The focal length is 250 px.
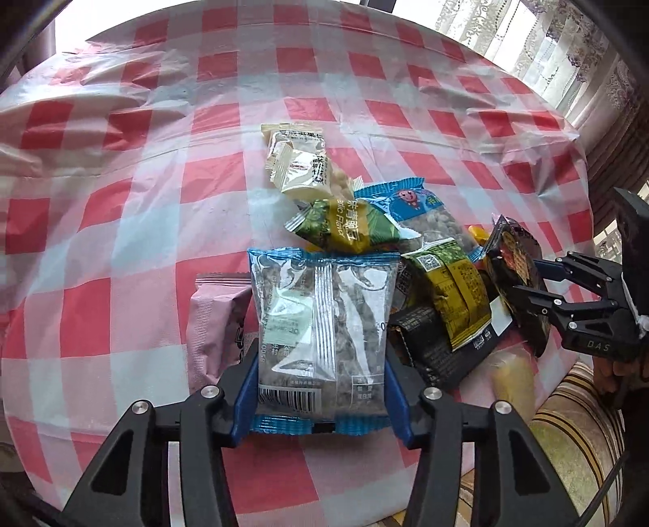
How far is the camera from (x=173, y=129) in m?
0.210

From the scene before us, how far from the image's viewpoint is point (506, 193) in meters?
0.269

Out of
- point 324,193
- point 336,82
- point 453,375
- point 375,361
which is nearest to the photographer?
point 375,361

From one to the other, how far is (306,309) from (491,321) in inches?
5.44

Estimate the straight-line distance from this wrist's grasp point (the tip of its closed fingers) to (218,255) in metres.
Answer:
0.089

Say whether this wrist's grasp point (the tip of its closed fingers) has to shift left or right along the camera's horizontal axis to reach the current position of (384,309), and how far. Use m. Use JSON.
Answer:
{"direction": "right", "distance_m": 0.028}

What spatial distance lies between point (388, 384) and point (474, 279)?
102 millimetres

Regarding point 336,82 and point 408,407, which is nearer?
point 408,407

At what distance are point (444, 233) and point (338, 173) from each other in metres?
0.096

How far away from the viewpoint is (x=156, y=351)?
12.4cm

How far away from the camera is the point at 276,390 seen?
93 millimetres

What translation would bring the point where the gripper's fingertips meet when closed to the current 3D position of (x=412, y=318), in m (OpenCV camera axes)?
(0.053, -0.013, 0.003)

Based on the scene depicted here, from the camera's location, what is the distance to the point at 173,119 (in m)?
0.214

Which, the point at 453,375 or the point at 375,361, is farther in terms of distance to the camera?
the point at 453,375

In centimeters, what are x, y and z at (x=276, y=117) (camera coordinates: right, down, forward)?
(-5.0, -18.4, 23.7)

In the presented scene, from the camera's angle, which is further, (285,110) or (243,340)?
(285,110)

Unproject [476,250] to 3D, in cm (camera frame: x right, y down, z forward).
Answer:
(13.2, -2.5, 18.0)

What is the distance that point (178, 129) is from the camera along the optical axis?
0.691ft

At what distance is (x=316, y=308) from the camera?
0.347 ft

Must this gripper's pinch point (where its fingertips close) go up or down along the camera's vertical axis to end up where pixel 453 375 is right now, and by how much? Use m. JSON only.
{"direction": "down", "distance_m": 0.020}

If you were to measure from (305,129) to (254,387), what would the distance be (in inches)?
8.97

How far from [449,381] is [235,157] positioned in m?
0.241

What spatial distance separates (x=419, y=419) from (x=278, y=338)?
63mm

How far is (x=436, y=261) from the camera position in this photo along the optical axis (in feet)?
0.476

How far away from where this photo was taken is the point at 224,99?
236mm

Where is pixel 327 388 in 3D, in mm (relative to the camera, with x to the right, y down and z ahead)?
(3, 43, 93)

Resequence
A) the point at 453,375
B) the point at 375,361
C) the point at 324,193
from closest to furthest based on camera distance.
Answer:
the point at 375,361, the point at 453,375, the point at 324,193
